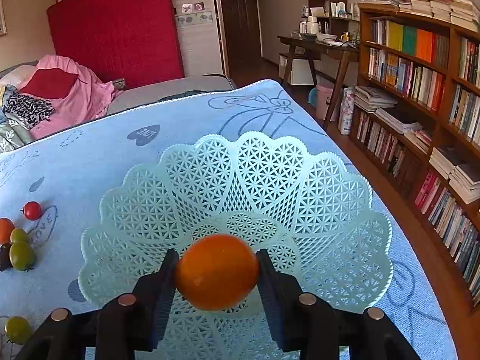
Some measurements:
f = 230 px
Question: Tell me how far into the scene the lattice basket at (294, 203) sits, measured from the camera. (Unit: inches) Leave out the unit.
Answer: 8.2

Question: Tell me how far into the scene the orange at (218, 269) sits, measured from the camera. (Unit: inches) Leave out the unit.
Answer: 3.9

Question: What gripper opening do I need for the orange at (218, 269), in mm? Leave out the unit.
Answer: 38

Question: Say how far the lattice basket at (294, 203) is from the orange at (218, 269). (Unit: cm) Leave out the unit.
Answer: 13.4

